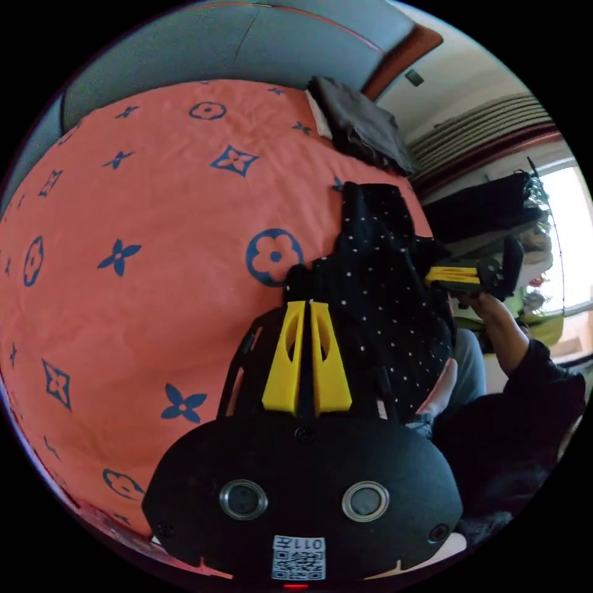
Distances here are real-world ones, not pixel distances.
The point at (x=169, y=172) lies at a distance from the point at (x=181, y=240) of about 13 cm.
Of the point at (x=441, y=398) and the point at (x=267, y=264), the one with the larger depth is the point at (x=441, y=398).
Looking at the point at (x=181, y=383) and the point at (x=181, y=240), what sits nearer the lens is the point at (x=181, y=383).
